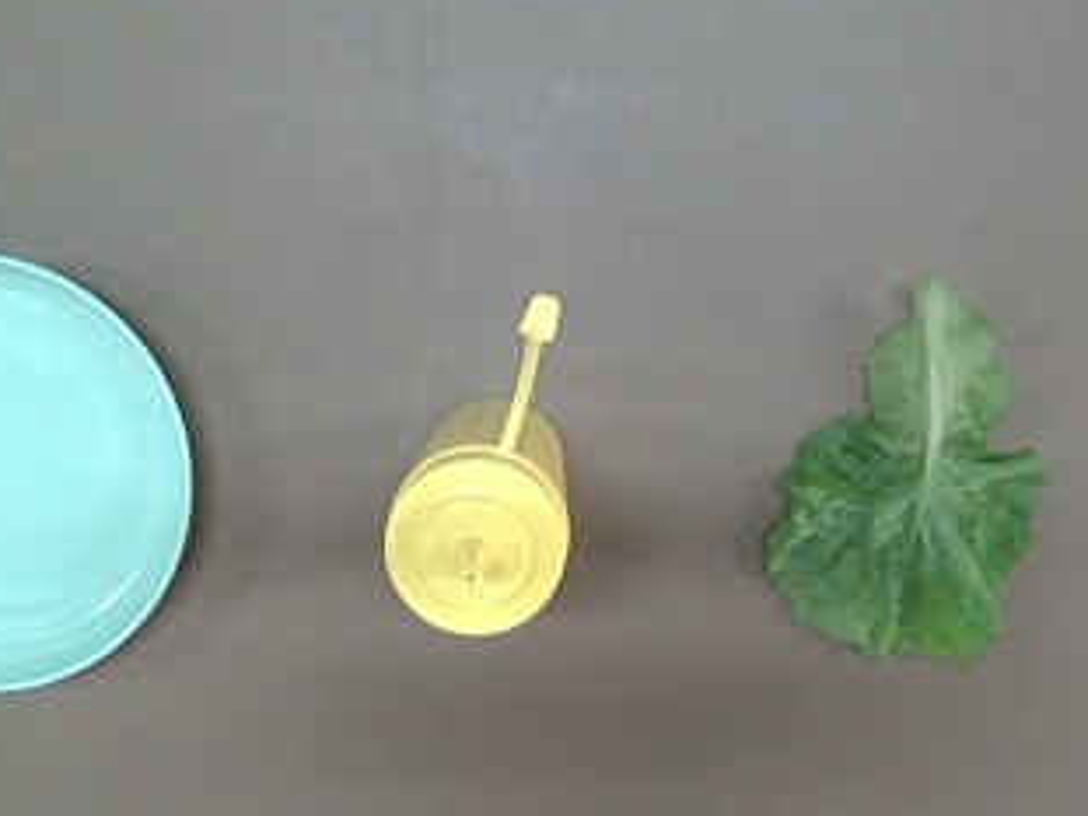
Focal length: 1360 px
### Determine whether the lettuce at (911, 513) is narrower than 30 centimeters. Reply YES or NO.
YES

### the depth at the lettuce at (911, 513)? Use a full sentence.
The depth of the lettuce at (911, 513) is 59.7 centimeters.

